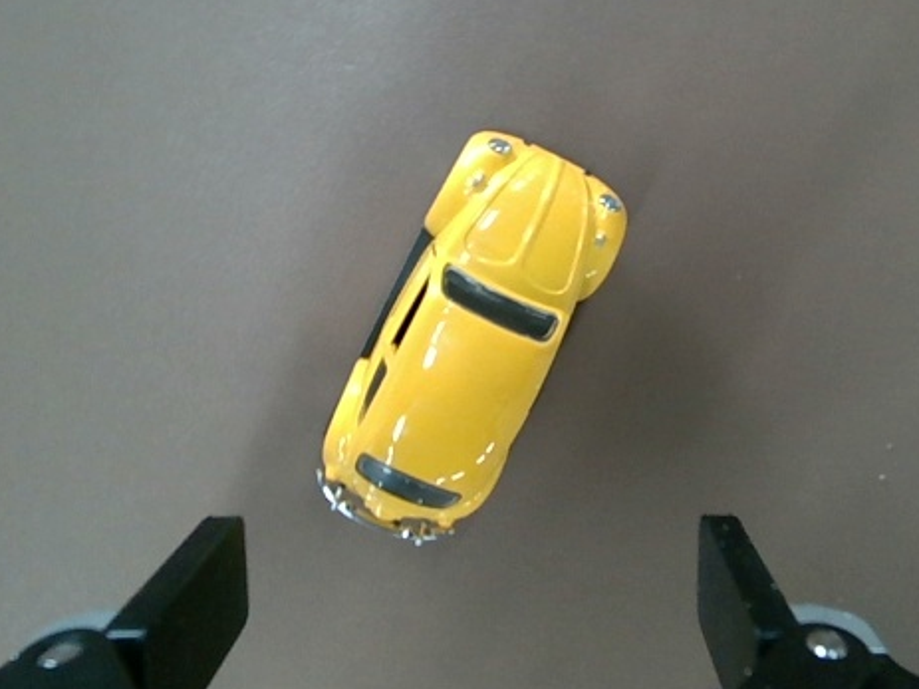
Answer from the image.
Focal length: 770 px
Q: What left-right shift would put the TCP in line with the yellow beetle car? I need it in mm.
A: 10 mm right
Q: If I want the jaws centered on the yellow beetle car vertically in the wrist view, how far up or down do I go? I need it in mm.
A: 62 mm up
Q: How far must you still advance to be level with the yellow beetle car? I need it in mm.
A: 26 mm
